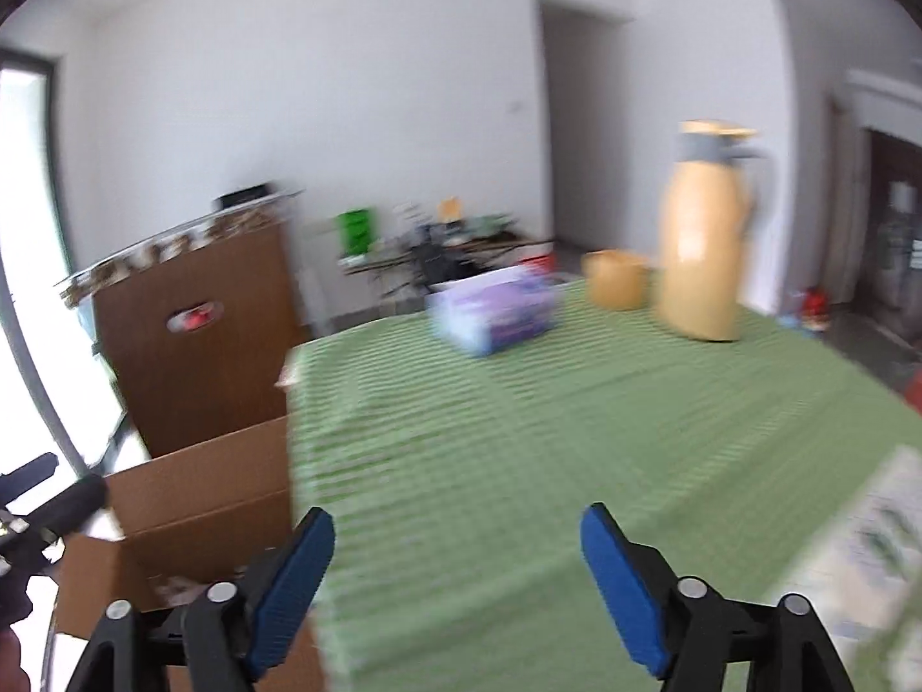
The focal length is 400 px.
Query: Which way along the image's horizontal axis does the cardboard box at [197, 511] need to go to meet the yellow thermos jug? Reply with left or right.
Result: Right.
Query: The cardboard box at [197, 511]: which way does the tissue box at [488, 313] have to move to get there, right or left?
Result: Left.
